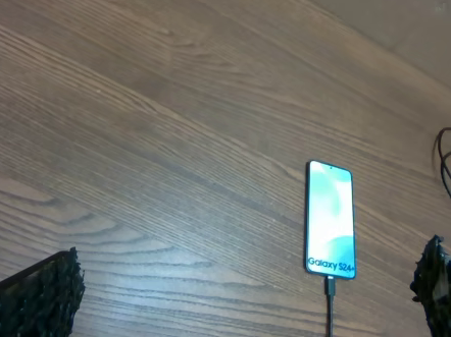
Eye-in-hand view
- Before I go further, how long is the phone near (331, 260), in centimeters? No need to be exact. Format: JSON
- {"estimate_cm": 15}
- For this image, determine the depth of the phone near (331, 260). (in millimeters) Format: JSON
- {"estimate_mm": 429}
